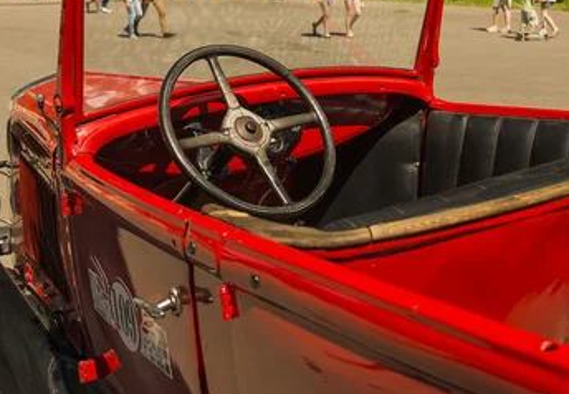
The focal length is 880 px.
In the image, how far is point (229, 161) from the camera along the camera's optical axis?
9.31ft

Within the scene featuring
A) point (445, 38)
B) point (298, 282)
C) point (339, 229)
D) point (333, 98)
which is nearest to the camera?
point (298, 282)

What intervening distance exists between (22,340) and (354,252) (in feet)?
4.60

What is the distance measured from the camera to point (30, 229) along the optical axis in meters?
3.31

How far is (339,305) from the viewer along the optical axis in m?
1.48

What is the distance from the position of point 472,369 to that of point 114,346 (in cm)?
142

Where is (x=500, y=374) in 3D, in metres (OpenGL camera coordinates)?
(0.31, -0.25, -1.27)

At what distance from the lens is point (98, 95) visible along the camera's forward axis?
2.80m

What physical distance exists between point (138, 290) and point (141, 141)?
799 mm

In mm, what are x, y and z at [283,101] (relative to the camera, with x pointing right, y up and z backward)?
(-4, 340, -3125)

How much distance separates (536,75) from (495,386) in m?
11.6

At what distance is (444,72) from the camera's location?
12536mm

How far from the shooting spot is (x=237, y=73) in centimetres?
309

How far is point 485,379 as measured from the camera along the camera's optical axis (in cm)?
129

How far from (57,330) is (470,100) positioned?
26.1 ft

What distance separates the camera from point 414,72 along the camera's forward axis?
11.3 ft

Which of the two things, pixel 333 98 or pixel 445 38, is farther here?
pixel 445 38

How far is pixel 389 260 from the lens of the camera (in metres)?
1.81

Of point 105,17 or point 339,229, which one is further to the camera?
point 105,17

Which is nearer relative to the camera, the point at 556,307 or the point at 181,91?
the point at 556,307

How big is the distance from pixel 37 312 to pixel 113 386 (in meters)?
0.51

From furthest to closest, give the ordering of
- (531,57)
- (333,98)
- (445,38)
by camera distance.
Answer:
1. (445,38)
2. (531,57)
3. (333,98)

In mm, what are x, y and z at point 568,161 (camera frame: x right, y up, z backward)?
(774, 97, -2420)
